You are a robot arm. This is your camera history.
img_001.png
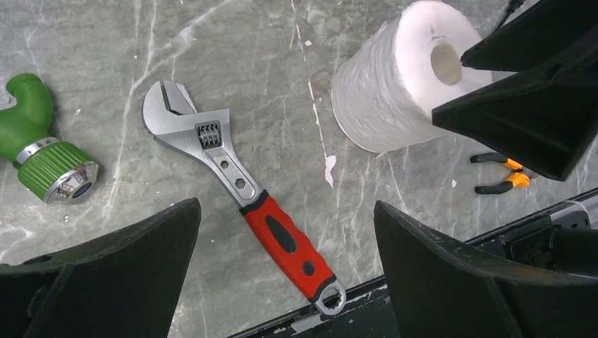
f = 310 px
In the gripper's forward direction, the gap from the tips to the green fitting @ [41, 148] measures 5.0 centimetres.
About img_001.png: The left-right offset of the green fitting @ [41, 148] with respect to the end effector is 15.8 centimetres to the left.
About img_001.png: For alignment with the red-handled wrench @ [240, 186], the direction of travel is left.
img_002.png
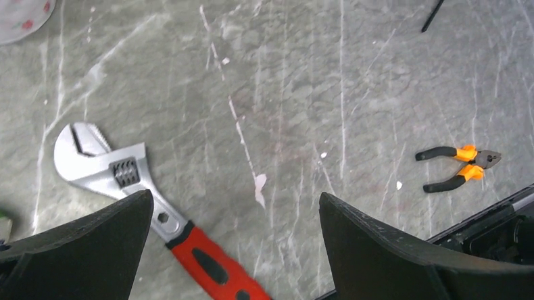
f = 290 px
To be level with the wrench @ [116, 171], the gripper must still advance 6.2 centimetres.
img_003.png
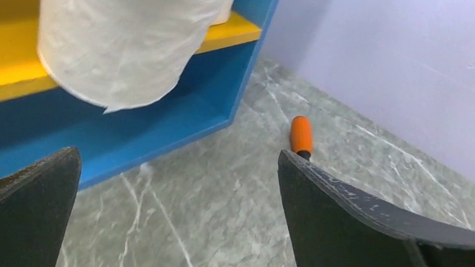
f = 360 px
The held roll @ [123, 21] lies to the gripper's left.
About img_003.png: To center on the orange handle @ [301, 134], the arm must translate right.
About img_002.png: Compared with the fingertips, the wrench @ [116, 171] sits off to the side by 10.0 centimetres to the left.
